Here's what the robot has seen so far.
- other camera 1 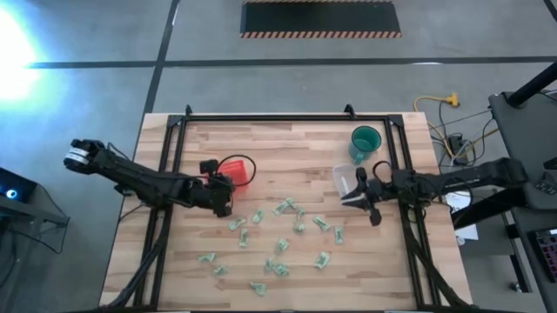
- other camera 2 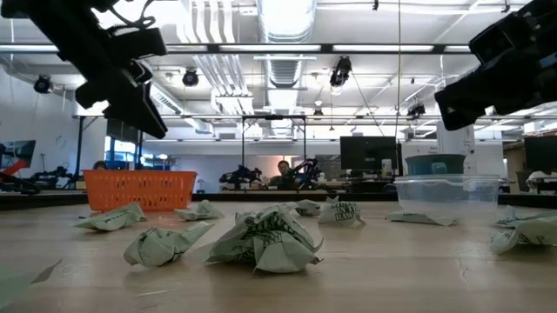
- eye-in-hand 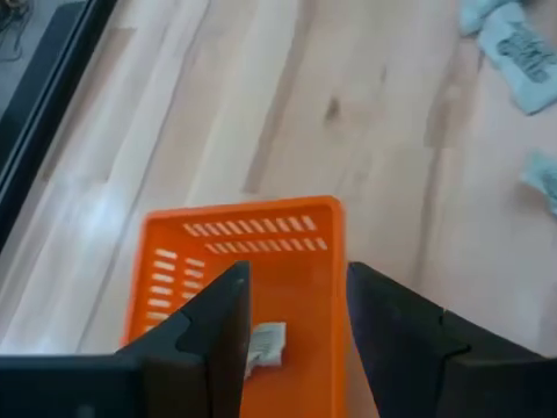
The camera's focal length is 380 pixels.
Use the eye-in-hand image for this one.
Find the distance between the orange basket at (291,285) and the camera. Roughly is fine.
220 mm
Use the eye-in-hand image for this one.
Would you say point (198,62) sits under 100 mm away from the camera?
no
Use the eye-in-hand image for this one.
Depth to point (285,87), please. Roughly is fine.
273 mm
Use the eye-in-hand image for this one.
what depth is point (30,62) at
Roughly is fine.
1996 mm
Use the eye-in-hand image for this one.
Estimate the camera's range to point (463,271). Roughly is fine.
192 mm
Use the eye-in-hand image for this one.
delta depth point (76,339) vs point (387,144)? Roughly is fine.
36 mm
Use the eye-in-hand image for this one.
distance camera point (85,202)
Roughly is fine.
311 mm
